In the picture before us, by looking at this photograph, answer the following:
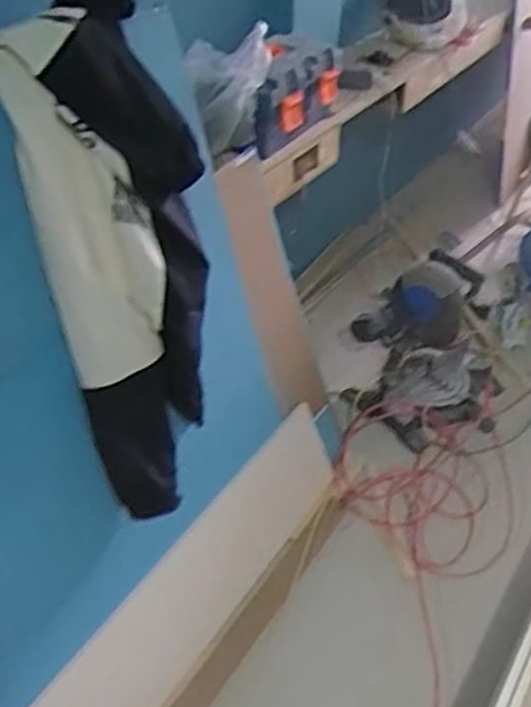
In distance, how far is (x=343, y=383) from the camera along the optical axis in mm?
2286

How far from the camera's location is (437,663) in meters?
1.564

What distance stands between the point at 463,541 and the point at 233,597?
629 mm

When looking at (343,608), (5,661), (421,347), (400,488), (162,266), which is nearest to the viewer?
(5,661)

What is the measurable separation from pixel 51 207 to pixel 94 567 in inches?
24.20

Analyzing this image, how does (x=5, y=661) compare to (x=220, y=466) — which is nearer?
(x=5, y=661)

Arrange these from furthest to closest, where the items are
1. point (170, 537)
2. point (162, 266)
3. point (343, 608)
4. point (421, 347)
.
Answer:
point (421, 347) → point (343, 608) → point (170, 537) → point (162, 266)

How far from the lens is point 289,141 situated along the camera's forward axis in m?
1.739

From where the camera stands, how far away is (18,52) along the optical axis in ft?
3.566

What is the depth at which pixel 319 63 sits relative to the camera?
5.611 ft

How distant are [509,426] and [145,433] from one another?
1.297m

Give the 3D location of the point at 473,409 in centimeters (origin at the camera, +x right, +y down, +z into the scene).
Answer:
(65.1, 17.4, 216.1)

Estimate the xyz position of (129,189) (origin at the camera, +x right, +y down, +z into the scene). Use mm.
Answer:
(-220, -264, 1172)

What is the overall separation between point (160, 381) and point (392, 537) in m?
0.861

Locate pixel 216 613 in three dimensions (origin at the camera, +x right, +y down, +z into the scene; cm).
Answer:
(-11.6, 61.2, 162.2)

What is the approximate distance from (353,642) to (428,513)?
0.438 metres

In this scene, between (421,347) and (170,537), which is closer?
(170,537)

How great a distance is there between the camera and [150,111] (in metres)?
1.265

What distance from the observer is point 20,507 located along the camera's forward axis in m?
1.166

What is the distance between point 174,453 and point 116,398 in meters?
0.197

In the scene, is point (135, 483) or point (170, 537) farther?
point (170, 537)

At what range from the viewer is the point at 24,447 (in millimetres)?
1169

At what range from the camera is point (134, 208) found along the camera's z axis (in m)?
1.192
